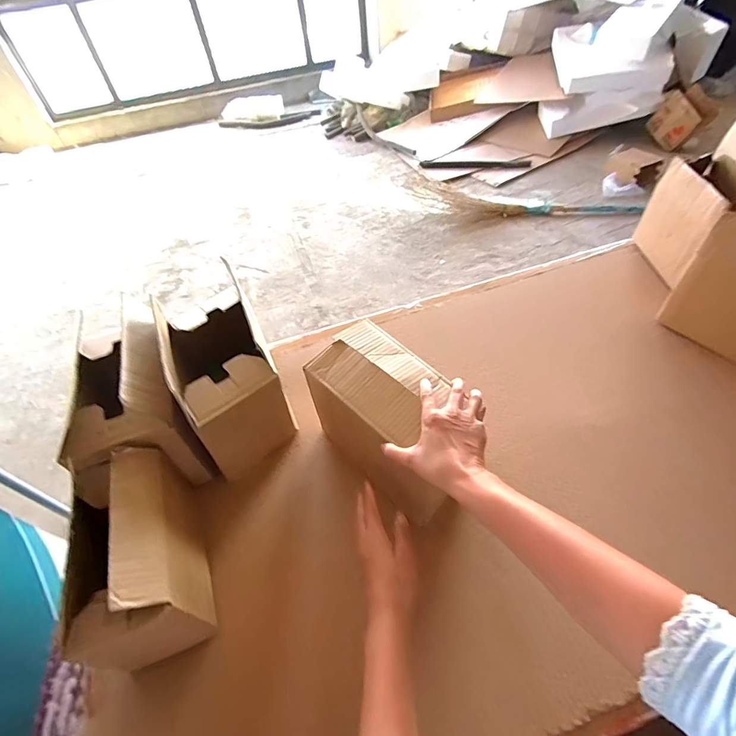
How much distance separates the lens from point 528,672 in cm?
45.1

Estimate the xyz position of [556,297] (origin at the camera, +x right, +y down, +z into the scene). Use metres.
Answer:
(0.381, -0.143, 0.813)

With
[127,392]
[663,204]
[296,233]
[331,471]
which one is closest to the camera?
[127,392]

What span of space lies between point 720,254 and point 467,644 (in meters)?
0.67

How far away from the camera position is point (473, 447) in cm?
42.7

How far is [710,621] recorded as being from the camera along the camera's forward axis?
0.26 meters

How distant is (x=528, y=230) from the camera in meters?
2.30

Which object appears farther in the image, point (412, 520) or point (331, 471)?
point (331, 471)

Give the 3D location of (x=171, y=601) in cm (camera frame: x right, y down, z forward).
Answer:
(-19.7, 23.4, 40.3)

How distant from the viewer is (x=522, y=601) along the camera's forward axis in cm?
49.2

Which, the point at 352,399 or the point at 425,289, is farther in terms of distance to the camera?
the point at 425,289

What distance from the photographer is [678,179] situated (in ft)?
2.54

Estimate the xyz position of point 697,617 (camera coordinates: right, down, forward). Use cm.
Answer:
(21.1, 16.0, 25.8)

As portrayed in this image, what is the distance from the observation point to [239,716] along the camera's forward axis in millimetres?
458

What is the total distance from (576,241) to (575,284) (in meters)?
1.75

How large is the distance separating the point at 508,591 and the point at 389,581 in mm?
187

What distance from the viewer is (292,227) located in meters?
2.58

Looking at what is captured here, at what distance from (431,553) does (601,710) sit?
223mm

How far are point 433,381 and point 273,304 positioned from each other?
1.70 m

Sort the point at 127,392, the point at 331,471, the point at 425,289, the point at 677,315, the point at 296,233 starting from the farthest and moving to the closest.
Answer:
the point at 296,233 → the point at 425,289 → the point at 677,315 → the point at 331,471 → the point at 127,392

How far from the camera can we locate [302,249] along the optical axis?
2.42m

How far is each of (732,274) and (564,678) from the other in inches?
24.28

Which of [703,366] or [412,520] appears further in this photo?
[703,366]
